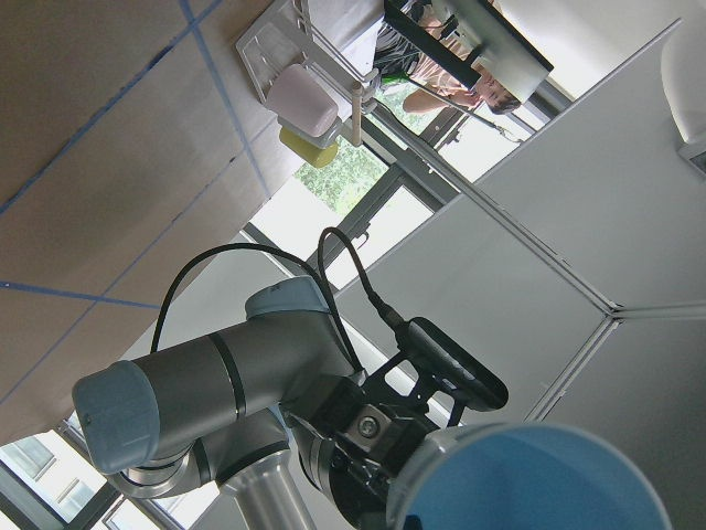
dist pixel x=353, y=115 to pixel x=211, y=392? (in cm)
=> approx 50.9 cm
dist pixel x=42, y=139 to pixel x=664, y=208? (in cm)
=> approx 262.3 cm
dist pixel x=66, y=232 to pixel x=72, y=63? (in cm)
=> approx 28.1 cm
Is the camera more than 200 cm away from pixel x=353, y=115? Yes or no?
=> No.
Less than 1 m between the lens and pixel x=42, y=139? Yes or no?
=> Yes.
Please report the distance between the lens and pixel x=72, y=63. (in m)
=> Close to 0.495 m.
